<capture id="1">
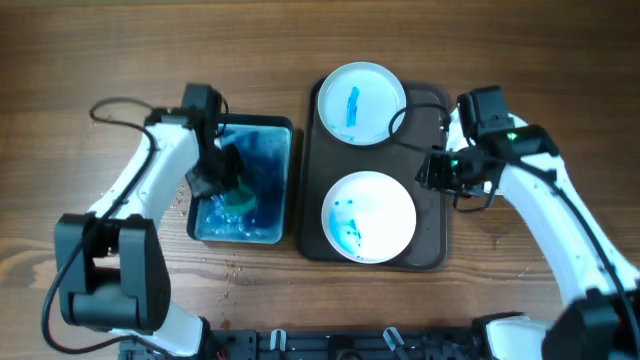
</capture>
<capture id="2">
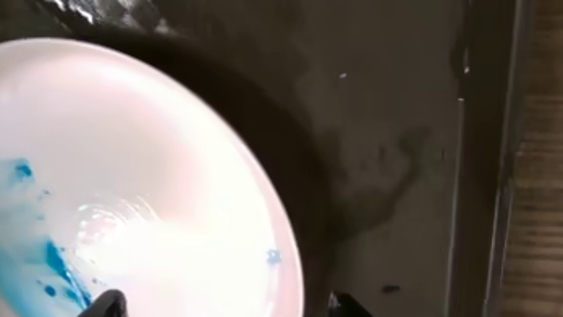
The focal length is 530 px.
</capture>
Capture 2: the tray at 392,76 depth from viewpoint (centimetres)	17.9
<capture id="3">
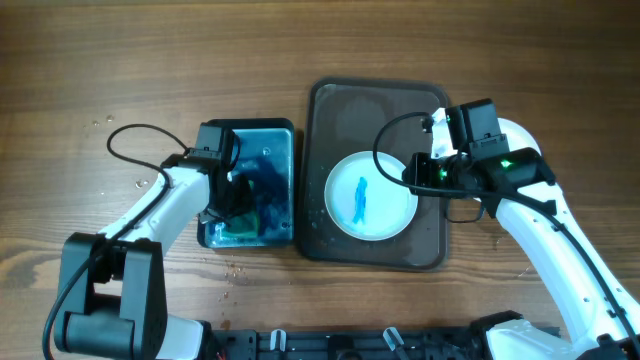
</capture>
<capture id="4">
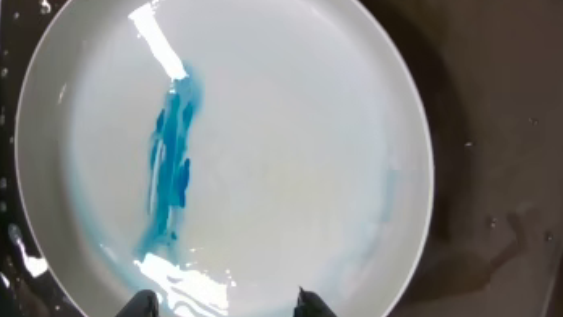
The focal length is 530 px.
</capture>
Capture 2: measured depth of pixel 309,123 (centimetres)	19.1
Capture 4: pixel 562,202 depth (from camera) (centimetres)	20.1
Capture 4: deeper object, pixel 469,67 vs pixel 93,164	pixel 93,164
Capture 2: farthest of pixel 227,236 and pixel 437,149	pixel 227,236
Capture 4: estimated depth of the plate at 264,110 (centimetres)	22.2
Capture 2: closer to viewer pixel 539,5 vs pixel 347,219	pixel 539,5
